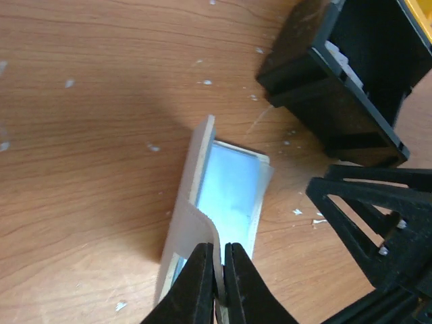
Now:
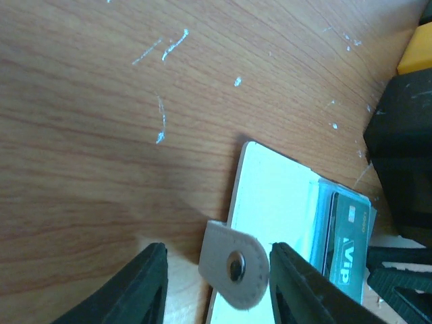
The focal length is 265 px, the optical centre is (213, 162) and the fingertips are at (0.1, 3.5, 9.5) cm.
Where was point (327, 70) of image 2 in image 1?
[183, 35]
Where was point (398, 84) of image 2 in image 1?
[294, 14]
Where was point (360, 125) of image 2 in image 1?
[249, 70]
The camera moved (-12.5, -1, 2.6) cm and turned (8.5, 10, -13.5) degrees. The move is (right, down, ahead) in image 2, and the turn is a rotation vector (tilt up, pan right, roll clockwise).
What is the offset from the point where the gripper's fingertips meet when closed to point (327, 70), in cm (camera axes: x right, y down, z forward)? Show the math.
Same point in image 1: (183, 35)
Lens distortion: small
Corrected for the turn = (183, 35) rotated by (-8.5, -10, 13.5) degrees = (164, 69)
Disparity in x = 164 − 327 = -163 px
Pixels from centre = 164 − 213 = -49 px
Depth = (focal length × move right − pixels from centre × move ahead) / disparity = (265 × (-12.5) − (-49) × 2.6) / (-163) = (-3312.5 − (-127.4)) / (-163) = -3185.1 / (-163) = 19.5 cm
Right of the camera = (x − centre x) × depth / focal length = (327 − 213) × 19.5 / 265 = 8.4 cm
Down from the camera = (y − centre y) × depth / focal length = (70 − 162) × 19.5 / 265 = -6.8 cm
Offset = (right, down, depth) − fingertips = (8.4, -6.8, 19.5) − (0.1, 3.5, 9.5) = (8.3, -10.3, 10.0) cm
Between the fingers? no
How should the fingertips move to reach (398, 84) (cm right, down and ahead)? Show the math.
Same point in image 1: (294, 14)
Lens distortion: small
Corrected for the turn = (294, 14) rotated by (-8.5, -10, 13.5) degrees = (267, 82)
Disparity in x = 267 − 398 = -131 px
Pixels from centre = 267 − 213 = 54 px
Depth = (focal length × move right − pixels from centre × move ahead) / disparity = (265 × (-12.5) − 54 × 2.6) / (-131) = (-3312.5 − 140.4) / (-131) = -3452.9 / (-131) = 26.4 cm
Right of the camera ≈ 18.7 cm
Down from the camera ≈ -7.9 cm
Offset = (right, down, depth) − fingertips = (18.7, -7.9, 26.4) − (0.1, 3.5, 9.5) = (18.6, -11.4, 16.9) cm
Between the fingers? no
